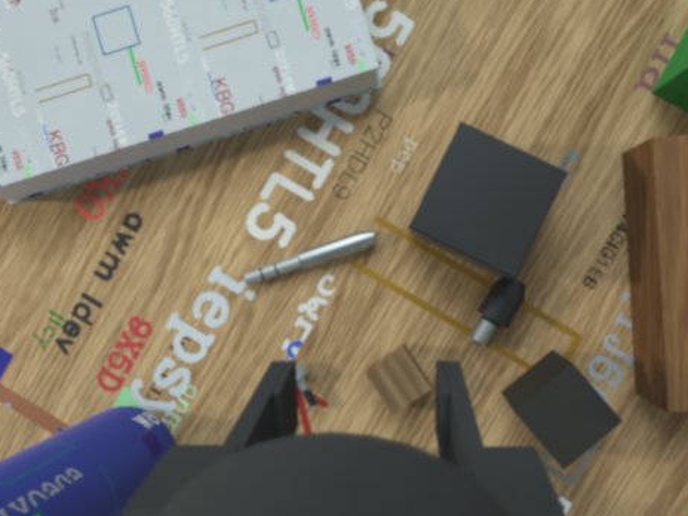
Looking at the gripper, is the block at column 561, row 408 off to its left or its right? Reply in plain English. Relative to the gripper, the block at column 561, row 408 is on the right.
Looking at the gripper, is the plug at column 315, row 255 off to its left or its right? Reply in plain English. Relative to the gripper, the plug at column 315, row 255 is on the left.
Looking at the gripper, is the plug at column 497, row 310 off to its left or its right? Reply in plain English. Relative to the gripper, the plug at column 497, row 310 is on the right.
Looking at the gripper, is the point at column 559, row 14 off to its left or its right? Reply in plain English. Relative to the gripper, the point at column 559, row 14 is on the right.
